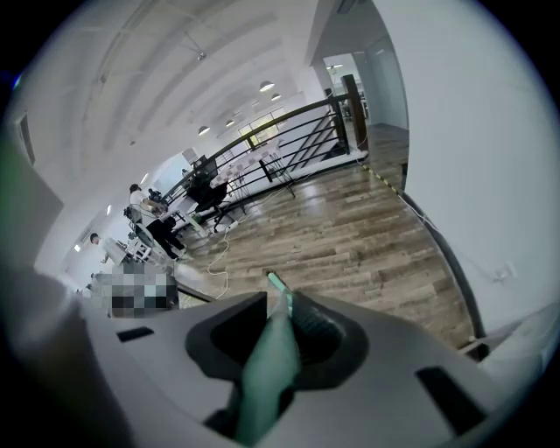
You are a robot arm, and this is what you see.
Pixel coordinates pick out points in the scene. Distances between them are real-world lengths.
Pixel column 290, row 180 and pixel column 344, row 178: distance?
About 0.89 metres
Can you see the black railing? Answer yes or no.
Yes
